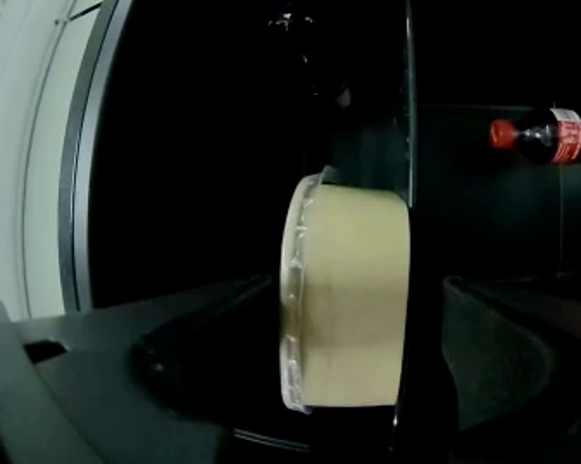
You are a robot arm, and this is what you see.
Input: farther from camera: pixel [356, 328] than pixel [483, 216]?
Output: No.
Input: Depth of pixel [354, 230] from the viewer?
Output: Approx. 0.098 metres.
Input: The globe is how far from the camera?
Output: Not visible.
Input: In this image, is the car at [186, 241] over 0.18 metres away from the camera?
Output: No car in view.
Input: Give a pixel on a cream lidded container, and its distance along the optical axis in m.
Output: [343, 297], 0.097 metres
